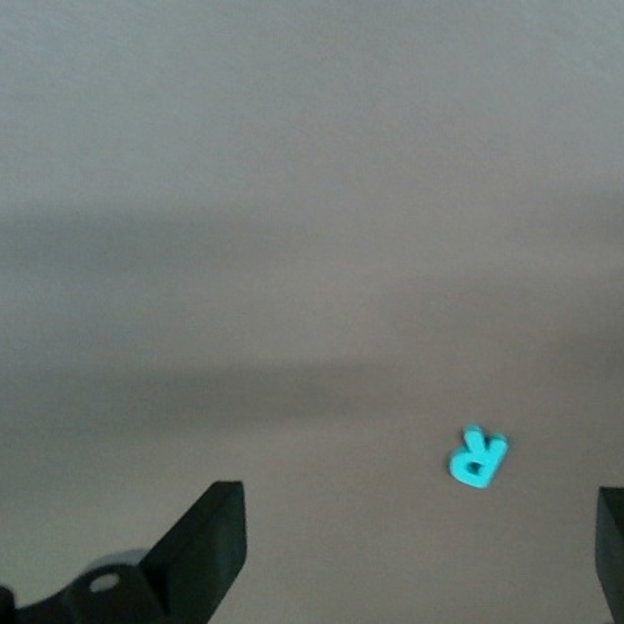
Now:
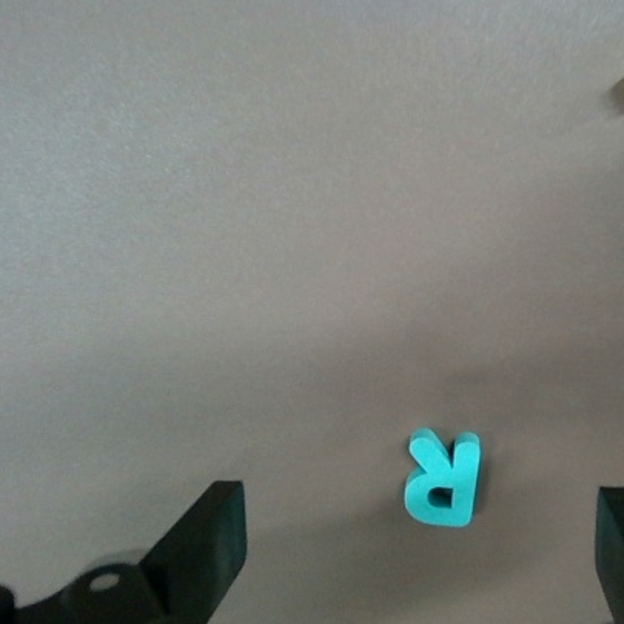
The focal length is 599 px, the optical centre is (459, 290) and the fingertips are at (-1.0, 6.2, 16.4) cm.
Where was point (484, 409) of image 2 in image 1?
[514, 422]
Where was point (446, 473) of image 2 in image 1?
[481, 455]
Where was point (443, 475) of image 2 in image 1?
[480, 455]
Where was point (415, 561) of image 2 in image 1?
[443, 501]
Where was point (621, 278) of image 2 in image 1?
[619, 370]
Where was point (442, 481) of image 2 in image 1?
[478, 459]
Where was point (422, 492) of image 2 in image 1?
[463, 462]
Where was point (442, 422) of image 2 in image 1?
[487, 424]
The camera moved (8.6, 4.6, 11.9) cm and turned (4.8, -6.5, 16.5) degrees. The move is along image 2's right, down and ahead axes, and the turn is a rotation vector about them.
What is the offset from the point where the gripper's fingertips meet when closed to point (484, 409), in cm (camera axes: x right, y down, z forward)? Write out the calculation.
In image 1: (514, 422)
Lens distortion: small
Without the rotation = (514, 422) rotated by (-4.8, 6.5, -16.5) degrees = (629, 446)
Disparity in x = 629 − 484 = 145 px
Pixels from centre = 629 − 459 = 170 px
Depth = (focal length × move right − pixels from centre × move ahead) ÷ disparity = (599 × 8.6 − 170 × 11.9) ÷ 145 = (5151.4 − 2023) ÷ 145 = 3128.4 ÷ 145 = 21.6 cm
Right of the camera = (x − centre x) × depth ÷ focal length = (484 − 459) × 21.6 ÷ 599 = 0.9 cm
Down from the camera = (y − centre y) × depth ÷ focal length = (409 − 290) × 21.6 ÷ 599 = 4.3 cm
From the fingertips = (right, down, depth) − fingertips = (0.9, 4.3, 21.6) − (-1.0, 6.2, 16.4) = (1.9, -1.9, 5.2) cm
Would closing now pinch that exact spot? no
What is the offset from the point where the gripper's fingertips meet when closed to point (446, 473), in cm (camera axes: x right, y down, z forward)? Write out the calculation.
In image 1: (481, 455)
Lens distortion: small
Without the rotation = (481, 455) rotated by (-4.8, 6.5, -16.5) degrees = (606, 489)
Disparity in x = 606 − 446 = 160 px
Pixels from centre = 606 − 459 = 147 px
Depth = (focal length × move right − pixels from centre × move ahead) ÷ disparity = (599 × 8.6 − 147 × 11.9) ÷ 160 = (5151.4 − 1749.3) ÷ 160 = 3402.1 ÷ 160 = 21.3 cm
Right of the camera = (x − centre x) × depth ÷ focal length = (446 − 459) × 21.3 ÷ 599 = -0.5 cm
Down from the camera = (y − centre y) × depth ÷ focal length = (473 − 290) × 21.3 ÷ 599 = 6.5 cm
From the fingertips = (right, down, depth) − fingertips = (-0.5, 6.5, 21.3) − (-1.0, 6.2, 16.4) = (0.5, 0.3, 4.9) cm
Would closing now pinch that exact spot? no
